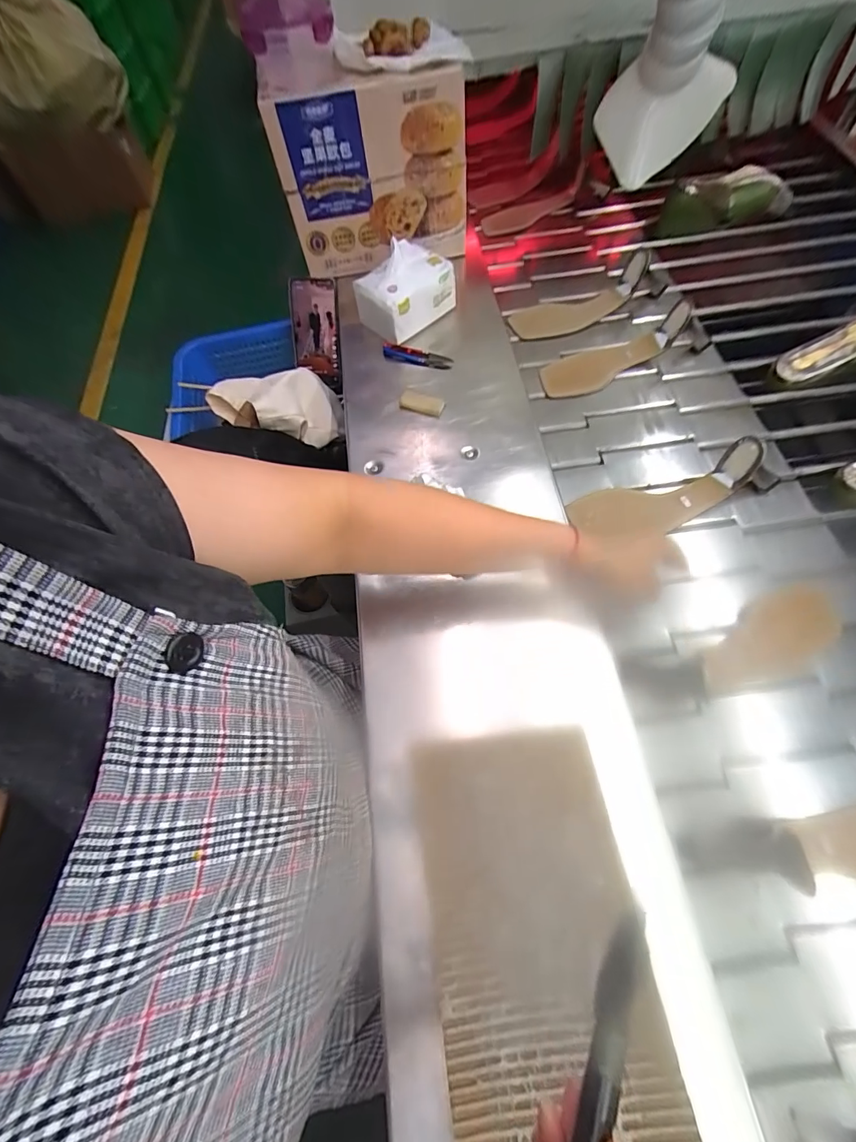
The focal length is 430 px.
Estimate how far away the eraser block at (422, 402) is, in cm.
59.0
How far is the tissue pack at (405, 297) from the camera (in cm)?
64.0
